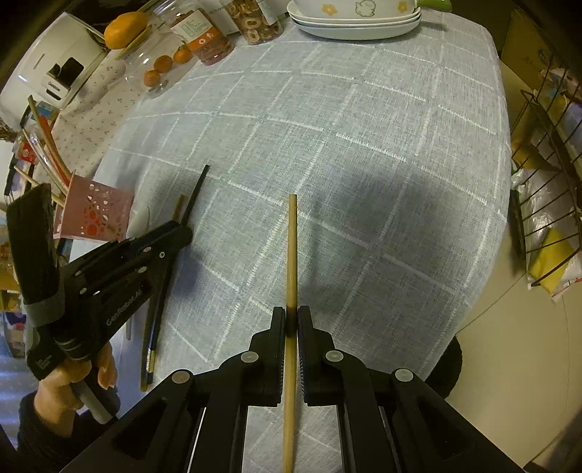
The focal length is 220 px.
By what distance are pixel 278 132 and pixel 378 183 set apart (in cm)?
9.7

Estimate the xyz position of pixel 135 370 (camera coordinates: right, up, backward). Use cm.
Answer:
(-20.0, -14.6, -20.6)

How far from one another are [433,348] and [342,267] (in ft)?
0.282

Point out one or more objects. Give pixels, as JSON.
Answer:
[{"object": "holder", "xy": [95, 215]}]

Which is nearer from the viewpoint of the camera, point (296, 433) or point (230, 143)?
point (296, 433)

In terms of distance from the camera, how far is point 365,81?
0.507 ft

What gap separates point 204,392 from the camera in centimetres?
6.2

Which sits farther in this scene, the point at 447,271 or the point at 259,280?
the point at 259,280

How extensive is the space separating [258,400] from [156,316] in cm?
18.0

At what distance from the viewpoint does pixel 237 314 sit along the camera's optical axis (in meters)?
0.167

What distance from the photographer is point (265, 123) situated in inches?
7.15

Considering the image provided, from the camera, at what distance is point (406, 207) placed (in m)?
0.136

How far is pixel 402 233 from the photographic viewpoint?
0.445ft

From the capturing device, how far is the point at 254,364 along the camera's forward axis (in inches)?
2.88

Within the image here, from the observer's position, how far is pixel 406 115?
0.459 ft

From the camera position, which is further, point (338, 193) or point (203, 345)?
point (203, 345)

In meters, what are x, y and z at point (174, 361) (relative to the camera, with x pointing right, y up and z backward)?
(-0.118, -0.106, -0.184)

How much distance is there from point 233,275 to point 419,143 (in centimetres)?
18.0
